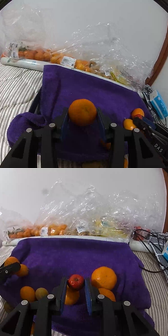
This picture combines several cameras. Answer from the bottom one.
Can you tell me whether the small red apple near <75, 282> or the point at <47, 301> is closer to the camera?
the point at <47, 301>
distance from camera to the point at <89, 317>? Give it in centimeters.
around 10.4cm
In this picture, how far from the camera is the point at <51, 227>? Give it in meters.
around 0.315m
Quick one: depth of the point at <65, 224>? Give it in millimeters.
around 334mm
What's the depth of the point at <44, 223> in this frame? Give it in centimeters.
around 34.9cm
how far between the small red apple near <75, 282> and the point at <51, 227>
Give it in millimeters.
around 274mm
